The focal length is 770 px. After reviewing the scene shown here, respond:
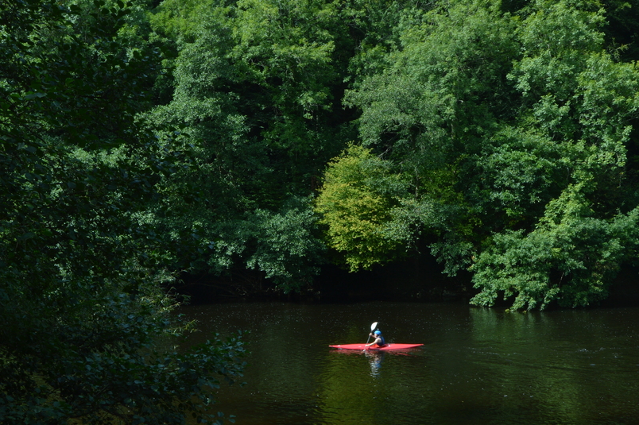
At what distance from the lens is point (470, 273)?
29.2 m

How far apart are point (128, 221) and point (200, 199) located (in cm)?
83

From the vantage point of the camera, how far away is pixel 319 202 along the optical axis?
2714cm

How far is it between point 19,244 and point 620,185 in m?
26.4

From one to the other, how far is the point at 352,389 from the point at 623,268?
18.8 meters

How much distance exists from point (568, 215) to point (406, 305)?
20.7ft

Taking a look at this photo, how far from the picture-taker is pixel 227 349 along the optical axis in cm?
669

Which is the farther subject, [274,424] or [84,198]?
[274,424]

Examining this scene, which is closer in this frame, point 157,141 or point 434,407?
point 157,141

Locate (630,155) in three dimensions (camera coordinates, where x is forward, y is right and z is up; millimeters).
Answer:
(30881, 12802, 2359)

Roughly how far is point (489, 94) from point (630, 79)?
493cm

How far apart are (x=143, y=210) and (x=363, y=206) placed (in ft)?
67.4

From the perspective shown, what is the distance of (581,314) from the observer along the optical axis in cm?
2374

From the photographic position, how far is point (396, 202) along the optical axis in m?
27.4

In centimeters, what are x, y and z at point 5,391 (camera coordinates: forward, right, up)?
(601, -238, -136)

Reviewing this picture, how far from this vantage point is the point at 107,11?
6610 millimetres

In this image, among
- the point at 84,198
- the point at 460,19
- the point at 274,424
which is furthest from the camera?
the point at 460,19

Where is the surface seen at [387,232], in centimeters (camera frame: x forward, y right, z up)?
(2573, 229, -67)

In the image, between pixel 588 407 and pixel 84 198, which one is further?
pixel 588 407

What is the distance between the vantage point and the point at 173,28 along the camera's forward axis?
28637 mm

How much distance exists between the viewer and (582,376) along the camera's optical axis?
14.8 meters

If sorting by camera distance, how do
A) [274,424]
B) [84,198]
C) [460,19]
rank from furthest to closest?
[460,19] → [274,424] → [84,198]

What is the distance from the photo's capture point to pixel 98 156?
6891 millimetres
